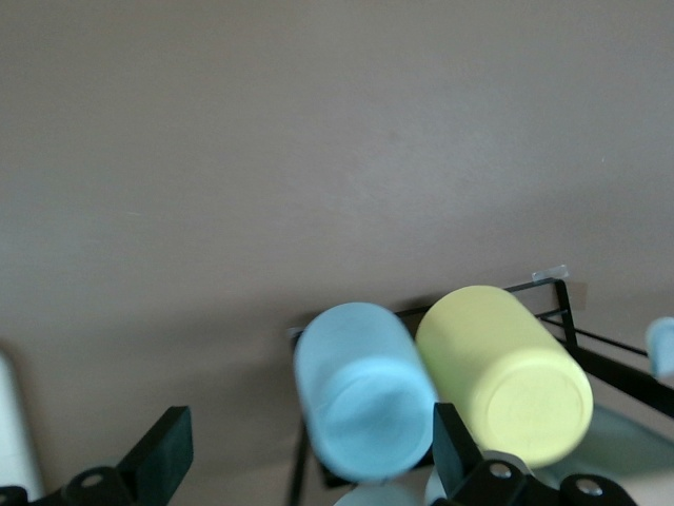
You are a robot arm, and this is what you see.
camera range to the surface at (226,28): 32 cm
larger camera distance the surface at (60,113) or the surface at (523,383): the surface at (60,113)
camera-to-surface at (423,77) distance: 33 cm
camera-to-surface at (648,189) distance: 34 cm
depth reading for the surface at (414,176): 33 cm
